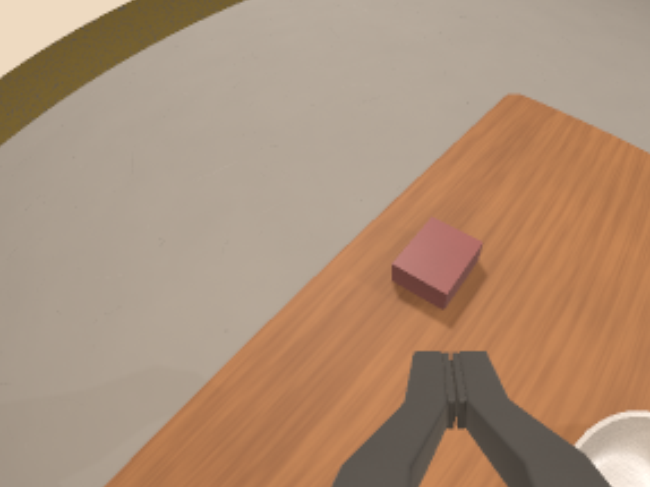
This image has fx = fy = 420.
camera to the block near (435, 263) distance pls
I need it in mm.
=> 219 mm
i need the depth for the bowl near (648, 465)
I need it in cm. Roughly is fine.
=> 14 cm
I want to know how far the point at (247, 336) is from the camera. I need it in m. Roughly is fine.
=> 0.23 m
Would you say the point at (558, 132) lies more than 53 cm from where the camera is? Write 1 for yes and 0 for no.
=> 0
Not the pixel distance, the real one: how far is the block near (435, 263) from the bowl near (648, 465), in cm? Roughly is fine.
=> 16 cm
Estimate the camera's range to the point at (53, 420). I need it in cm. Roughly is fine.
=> 21 cm
